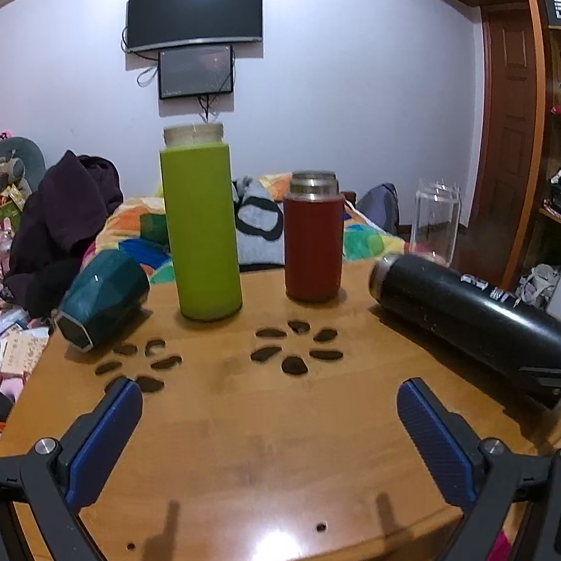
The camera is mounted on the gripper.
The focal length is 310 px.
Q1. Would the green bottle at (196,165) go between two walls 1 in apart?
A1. no

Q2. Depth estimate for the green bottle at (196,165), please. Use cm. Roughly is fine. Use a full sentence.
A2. The green bottle at (196,165) lies at roughly 23 cm from the camera.

